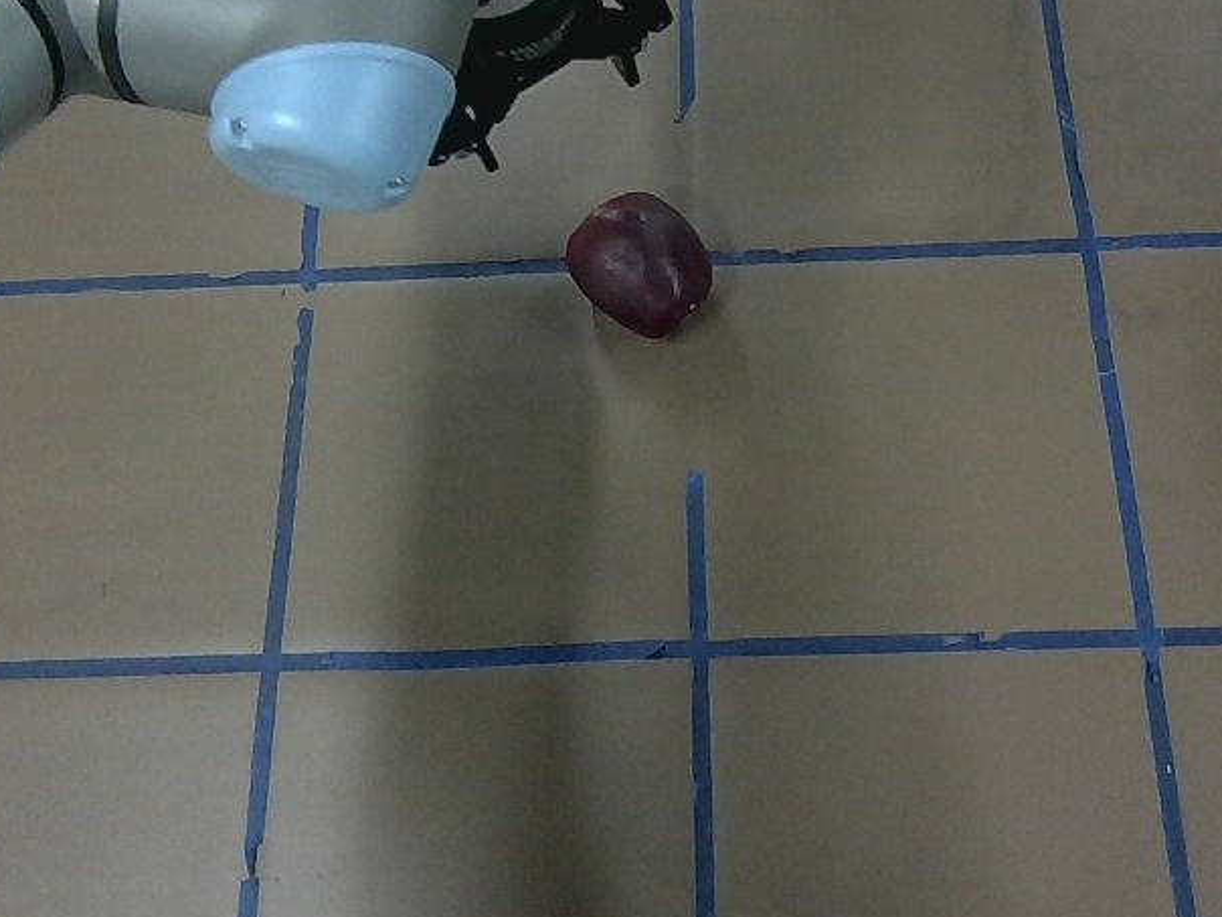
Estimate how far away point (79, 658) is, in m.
0.800
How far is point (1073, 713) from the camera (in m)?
0.763
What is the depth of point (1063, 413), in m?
0.830
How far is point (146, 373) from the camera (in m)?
0.873
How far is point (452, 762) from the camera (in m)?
0.769
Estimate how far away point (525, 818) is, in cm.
75.1
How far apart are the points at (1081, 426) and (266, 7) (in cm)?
54.4
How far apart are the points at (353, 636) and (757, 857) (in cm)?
25.3
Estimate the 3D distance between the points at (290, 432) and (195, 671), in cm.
14.5
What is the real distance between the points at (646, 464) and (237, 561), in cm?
24.4
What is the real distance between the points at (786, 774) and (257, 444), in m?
0.363
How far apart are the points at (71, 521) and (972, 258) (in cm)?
56.4
